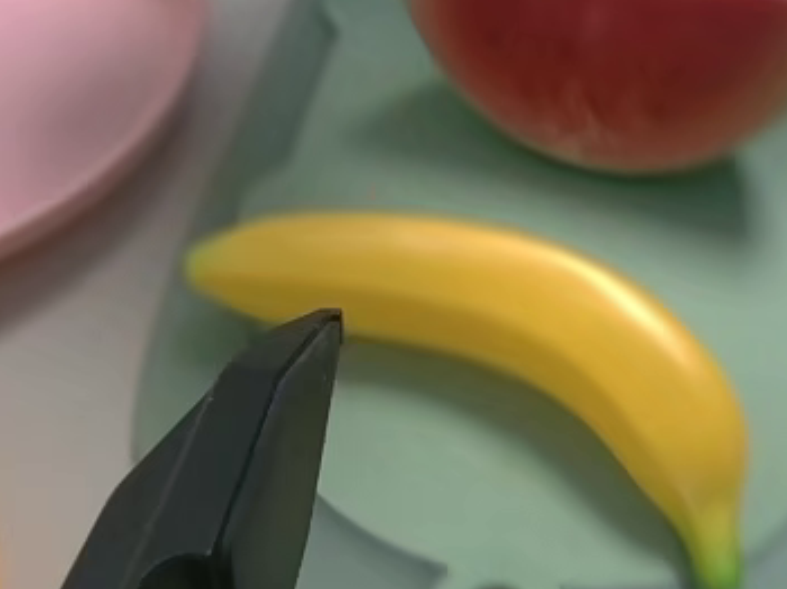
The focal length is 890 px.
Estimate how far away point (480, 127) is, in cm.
30.7
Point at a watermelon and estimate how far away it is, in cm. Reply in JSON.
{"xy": [612, 66], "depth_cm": 27.0}
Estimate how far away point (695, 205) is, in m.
0.293
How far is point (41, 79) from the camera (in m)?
0.309
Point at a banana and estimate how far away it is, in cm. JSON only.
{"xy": [511, 302], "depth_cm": 23.7}
